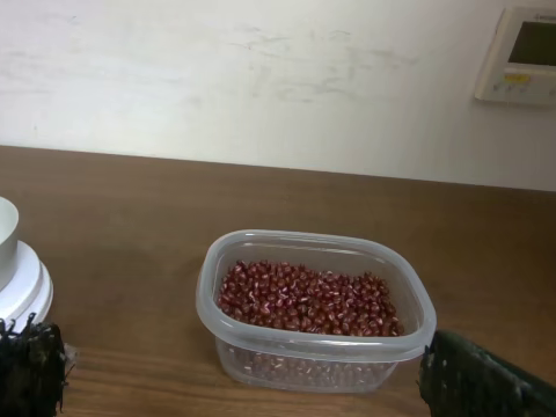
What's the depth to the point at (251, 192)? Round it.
About 0.55 m

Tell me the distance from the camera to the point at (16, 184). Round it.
About 0.49 m

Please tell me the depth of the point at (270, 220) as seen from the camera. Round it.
About 0.48 m

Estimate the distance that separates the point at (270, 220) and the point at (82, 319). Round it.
About 0.25 m

